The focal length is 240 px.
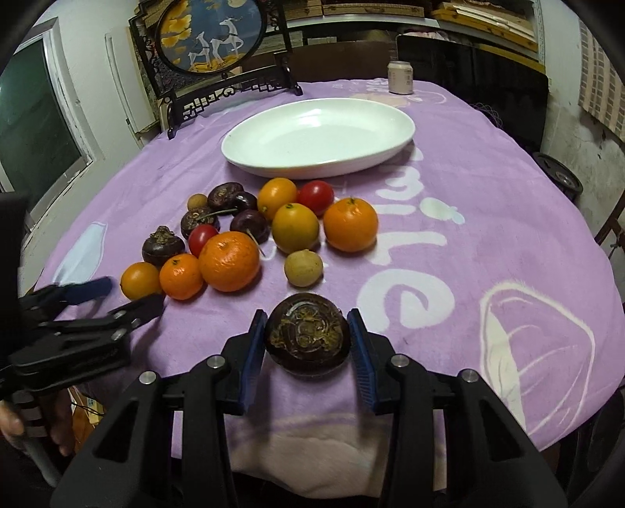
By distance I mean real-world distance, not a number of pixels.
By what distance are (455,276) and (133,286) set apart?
0.793ft

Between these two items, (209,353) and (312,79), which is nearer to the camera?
(209,353)

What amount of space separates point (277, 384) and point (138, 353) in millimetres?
114

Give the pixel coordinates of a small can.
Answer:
(401, 76)

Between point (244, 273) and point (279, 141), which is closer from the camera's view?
point (244, 273)

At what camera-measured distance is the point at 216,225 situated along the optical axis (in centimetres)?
21.2

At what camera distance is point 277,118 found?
1.167 ft

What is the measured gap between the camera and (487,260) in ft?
0.484

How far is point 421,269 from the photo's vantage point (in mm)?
157

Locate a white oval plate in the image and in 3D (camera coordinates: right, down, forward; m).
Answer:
(317, 137), at (0.012, -0.165, 0.309)

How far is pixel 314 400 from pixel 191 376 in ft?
0.227

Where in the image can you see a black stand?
[213,35]

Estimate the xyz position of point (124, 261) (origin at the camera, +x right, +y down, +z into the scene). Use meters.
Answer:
(-0.206, 0.006, 0.209)

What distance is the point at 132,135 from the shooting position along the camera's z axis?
1.084 m

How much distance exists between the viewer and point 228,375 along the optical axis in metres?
0.072

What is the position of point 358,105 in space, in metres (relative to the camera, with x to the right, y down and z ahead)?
(0.081, -0.250, 0.338)

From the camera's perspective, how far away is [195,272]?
16.3 centimetres

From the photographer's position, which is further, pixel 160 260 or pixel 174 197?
pixel 174 197

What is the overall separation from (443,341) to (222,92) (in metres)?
0.744

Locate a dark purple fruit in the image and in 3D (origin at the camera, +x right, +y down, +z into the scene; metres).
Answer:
[307, 337], at (-0.001, 0.035, 0.099)

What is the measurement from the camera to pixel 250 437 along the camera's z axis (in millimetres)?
97
